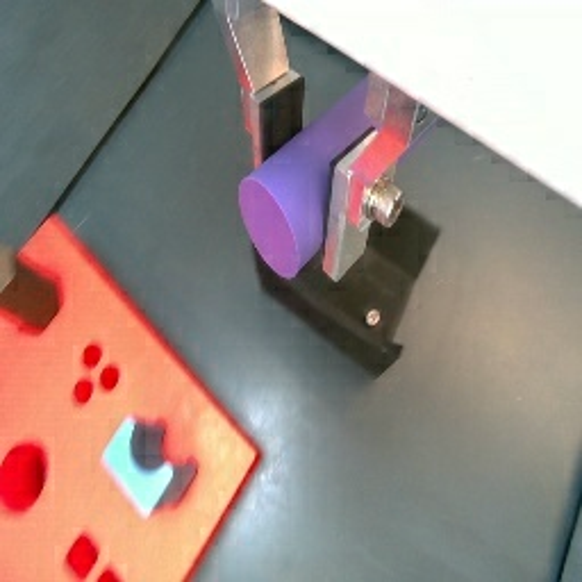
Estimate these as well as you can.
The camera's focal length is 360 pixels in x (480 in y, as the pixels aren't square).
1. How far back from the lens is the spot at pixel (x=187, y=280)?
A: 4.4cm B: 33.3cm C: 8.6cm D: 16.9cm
B
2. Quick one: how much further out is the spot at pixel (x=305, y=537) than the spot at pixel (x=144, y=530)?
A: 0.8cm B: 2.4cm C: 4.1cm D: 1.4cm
C
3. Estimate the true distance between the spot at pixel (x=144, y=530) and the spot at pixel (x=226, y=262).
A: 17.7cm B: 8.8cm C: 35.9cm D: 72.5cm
A
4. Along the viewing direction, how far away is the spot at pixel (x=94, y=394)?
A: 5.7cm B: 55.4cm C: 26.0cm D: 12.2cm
C
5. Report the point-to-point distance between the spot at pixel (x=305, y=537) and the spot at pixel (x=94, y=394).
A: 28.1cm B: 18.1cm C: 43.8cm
B
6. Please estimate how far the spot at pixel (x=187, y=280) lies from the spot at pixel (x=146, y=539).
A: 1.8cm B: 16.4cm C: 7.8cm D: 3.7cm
B
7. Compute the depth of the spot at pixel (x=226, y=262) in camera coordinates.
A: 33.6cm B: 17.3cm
A
